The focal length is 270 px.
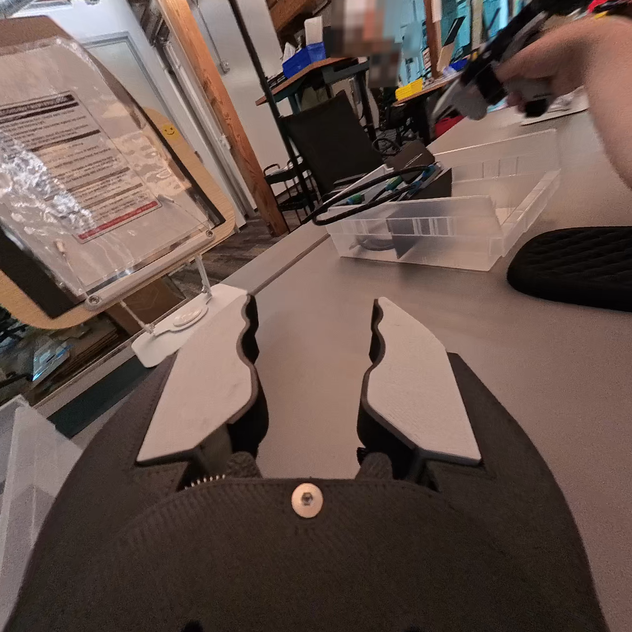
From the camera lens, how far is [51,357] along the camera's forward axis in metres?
2.444

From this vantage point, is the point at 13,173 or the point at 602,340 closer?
the point at 602,340

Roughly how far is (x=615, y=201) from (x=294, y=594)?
55.5cm

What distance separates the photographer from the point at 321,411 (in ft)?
0.863

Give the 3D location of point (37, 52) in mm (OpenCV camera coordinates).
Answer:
(-371, -351, 353)

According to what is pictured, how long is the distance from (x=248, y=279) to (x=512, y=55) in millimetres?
540

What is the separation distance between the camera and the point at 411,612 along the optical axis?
3.8 centimetres

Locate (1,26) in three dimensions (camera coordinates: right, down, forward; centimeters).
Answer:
(-44.0, -40.5, 37.1)

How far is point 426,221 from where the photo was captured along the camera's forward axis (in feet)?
1.136

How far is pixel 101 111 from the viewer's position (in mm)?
387

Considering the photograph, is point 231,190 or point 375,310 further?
point 231,190

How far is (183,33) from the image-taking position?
2244mm

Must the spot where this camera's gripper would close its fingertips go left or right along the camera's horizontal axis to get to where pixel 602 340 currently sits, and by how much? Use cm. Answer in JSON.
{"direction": "right", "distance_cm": 23.8}

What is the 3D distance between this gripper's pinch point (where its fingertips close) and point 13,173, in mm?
463

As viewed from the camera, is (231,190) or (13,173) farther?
(231,190)

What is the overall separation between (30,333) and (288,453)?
598.8 cm

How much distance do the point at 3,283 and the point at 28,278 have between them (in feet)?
0.079

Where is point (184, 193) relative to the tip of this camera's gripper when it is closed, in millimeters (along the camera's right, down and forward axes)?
(-219, -196, 299)

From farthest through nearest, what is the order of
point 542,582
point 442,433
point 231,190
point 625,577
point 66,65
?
point 231,190 → point 66,65 → point 625,577 → point 442,433 → point 542,582

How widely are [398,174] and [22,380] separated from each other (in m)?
3.855

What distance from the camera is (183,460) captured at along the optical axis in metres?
0.061

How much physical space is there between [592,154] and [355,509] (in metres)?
0.764

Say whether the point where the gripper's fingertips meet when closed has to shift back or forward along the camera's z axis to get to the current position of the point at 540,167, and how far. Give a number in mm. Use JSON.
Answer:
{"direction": "forward", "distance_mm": 240}

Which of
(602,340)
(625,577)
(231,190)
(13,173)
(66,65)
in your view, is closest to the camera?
(625,577)

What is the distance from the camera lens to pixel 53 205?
35.6 centimetres

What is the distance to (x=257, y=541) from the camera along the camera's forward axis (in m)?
0.045

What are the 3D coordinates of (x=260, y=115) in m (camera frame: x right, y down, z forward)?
(-0.971, -3.513, 4.643)
